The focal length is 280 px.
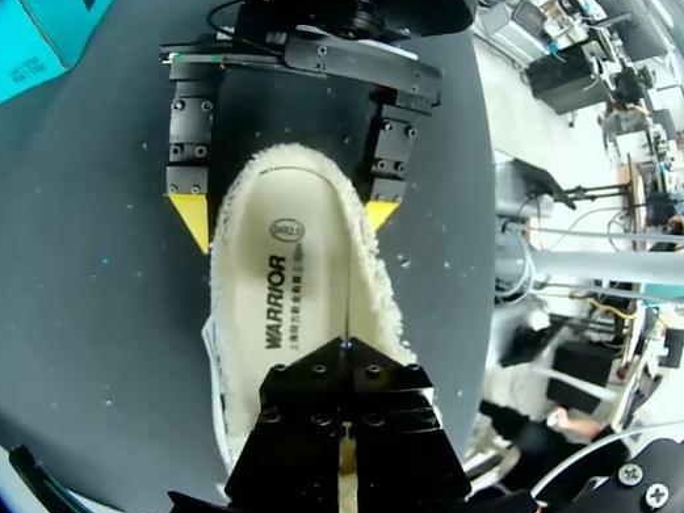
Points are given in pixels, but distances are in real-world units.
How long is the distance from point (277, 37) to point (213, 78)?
0.033 metres

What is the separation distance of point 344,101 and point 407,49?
0.100 m

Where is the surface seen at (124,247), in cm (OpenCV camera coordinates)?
(-13.2, -0.4, 13.0)

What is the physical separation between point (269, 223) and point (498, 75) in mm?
2028

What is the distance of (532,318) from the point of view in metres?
0.946

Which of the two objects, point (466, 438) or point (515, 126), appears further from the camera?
point (515, 126)

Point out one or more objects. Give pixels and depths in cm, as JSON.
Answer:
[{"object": "insole", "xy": [292, 266], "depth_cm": 13.6}]

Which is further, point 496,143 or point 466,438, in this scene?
point 496,143

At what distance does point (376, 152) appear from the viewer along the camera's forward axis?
13.4 cm

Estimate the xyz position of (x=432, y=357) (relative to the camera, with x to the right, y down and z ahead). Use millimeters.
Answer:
(75, 85, 213)

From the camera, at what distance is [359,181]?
0.182m

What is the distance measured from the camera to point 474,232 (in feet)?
0.738

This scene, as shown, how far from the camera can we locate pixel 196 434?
14.6 cm

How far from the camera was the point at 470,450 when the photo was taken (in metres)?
1.201

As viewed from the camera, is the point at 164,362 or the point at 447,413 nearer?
the point at 164,362

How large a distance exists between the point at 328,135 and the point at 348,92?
4.1cm

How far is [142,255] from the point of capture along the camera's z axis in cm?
13.5

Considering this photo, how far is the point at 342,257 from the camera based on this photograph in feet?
0.460
